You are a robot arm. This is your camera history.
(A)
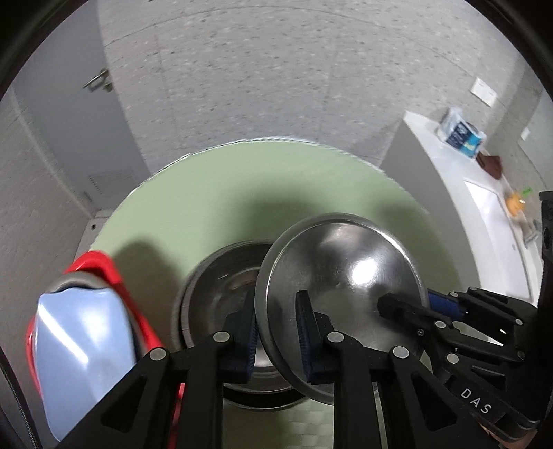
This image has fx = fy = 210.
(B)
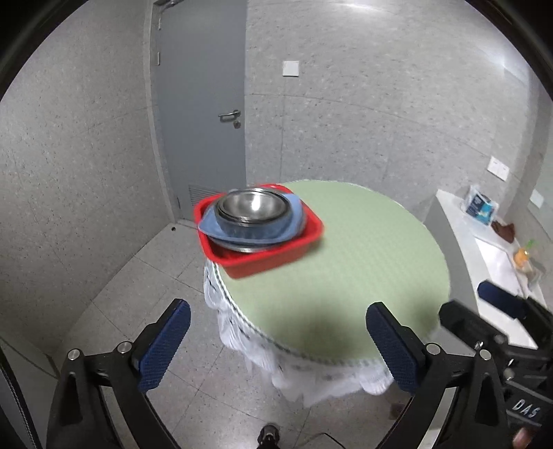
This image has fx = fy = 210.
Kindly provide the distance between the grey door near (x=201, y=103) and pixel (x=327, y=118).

~78.3 cm

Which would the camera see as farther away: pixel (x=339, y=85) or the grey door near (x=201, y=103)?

the grey door near (x=201, y=103)

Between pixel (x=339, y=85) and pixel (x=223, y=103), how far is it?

~65.3 cm

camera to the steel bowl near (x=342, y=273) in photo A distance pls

~16.3 cm

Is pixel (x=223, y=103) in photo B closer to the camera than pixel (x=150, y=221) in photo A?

nope

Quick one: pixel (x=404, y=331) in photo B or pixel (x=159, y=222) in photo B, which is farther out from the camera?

pixel (x=159, y=222) in photo B

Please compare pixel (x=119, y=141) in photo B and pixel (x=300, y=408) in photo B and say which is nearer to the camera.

pixel (x=300, y=408) in photo B

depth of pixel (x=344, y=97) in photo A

~67.0 cm

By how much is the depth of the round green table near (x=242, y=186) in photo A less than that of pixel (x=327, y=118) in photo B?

54.1 cm

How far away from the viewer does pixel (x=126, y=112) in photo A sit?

~65.3 cm

